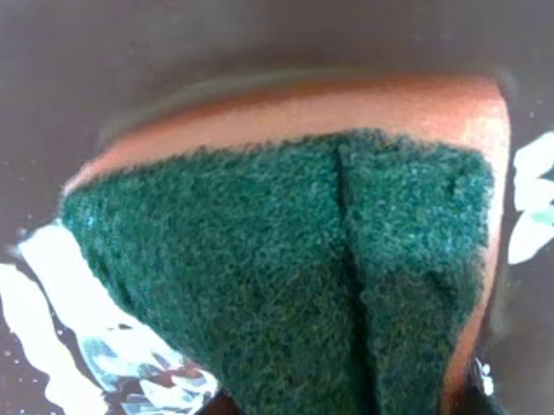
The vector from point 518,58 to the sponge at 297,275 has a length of 44 millimetres.
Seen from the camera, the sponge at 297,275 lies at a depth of 65 millimetres.
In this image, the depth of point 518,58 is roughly 75 millimetres.
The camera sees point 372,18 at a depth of 74 millimetres.
